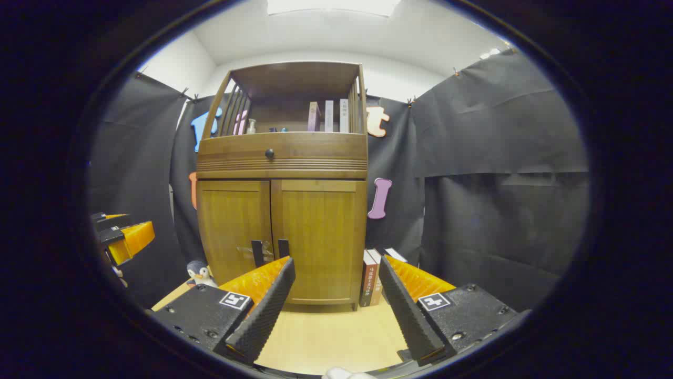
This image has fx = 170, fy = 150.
- the surface at (427, 209) / the surface at (248, 109) distance: 138.2 cm
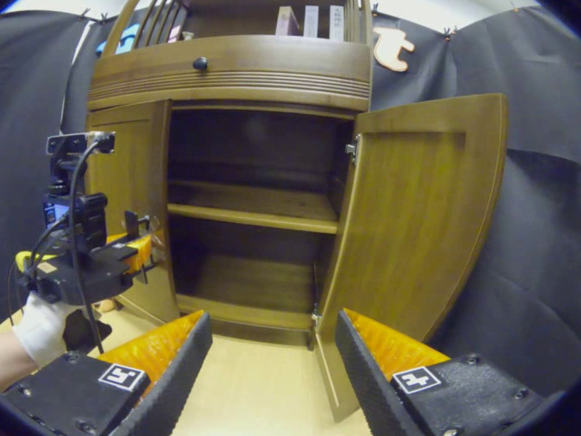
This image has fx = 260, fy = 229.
- the surface at (409, 232) / the surface at (196, 295) distance: 57.3 cm
